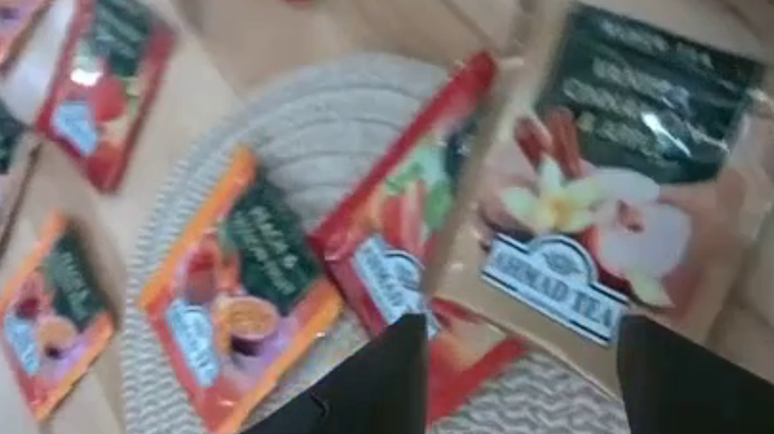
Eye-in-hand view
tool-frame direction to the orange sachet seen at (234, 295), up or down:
Down.
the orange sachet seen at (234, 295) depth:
0.197 m.
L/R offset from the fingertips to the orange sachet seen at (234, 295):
Left 0.084 m.
